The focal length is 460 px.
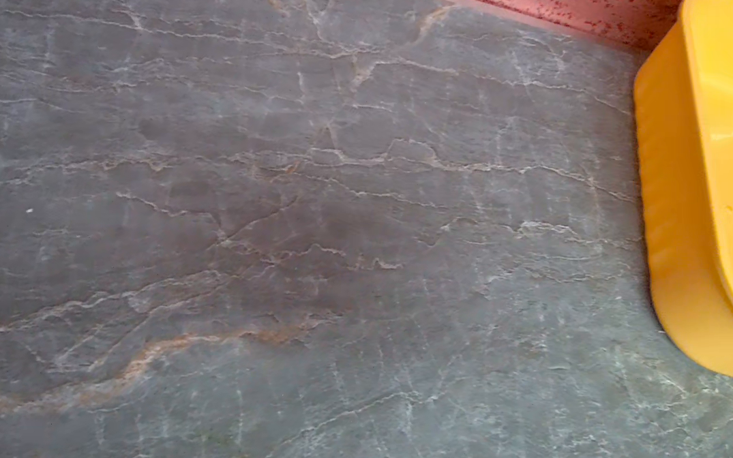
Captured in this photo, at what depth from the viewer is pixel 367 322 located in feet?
0.788

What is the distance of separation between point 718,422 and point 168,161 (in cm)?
33.7

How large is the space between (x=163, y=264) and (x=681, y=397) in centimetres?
29.0

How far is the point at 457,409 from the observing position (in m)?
0.230

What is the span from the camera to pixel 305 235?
0.253 m

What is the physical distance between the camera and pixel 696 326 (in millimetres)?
236

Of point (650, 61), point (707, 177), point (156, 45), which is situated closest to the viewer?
point (707, 177)

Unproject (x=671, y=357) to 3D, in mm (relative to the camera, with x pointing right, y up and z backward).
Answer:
(180, -71, -262)

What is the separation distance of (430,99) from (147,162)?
174 mm

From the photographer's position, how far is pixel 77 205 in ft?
0.784

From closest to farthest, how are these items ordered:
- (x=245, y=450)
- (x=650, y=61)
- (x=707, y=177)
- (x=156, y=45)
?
(x=245, y=450) < (x=707, y=177) < (x=156, y=45) < (x=650, y=61)

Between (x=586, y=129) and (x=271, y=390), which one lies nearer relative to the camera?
(x=271, y=390)

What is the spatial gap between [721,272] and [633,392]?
79 mm

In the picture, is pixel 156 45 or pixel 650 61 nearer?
pixel 156 45

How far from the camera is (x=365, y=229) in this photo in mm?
261

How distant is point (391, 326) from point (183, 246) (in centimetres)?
11.3

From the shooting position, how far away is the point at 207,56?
0.947 feet

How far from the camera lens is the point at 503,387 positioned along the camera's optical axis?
238mm

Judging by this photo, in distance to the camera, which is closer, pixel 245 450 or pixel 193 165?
pixel 245 450

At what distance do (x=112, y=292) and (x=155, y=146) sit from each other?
7.9 cm

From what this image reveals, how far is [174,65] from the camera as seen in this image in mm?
281

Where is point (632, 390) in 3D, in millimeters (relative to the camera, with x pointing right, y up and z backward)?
(149, -85, -250)

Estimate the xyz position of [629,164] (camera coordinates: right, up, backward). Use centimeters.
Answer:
(18.4, 4.2, -31.4)
